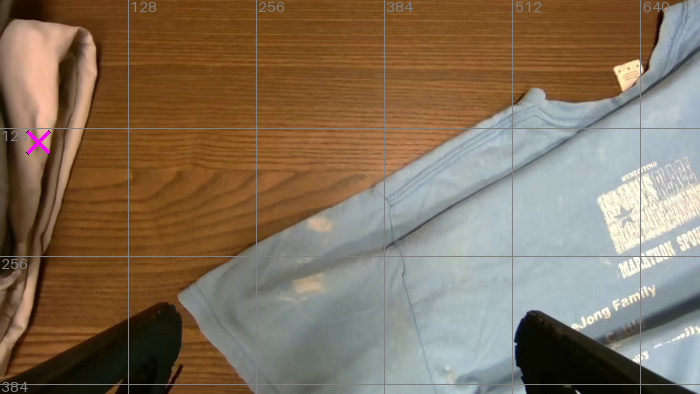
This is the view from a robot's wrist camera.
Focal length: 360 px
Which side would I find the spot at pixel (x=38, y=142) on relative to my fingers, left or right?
Left.

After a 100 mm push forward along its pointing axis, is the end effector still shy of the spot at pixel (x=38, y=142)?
Yes.

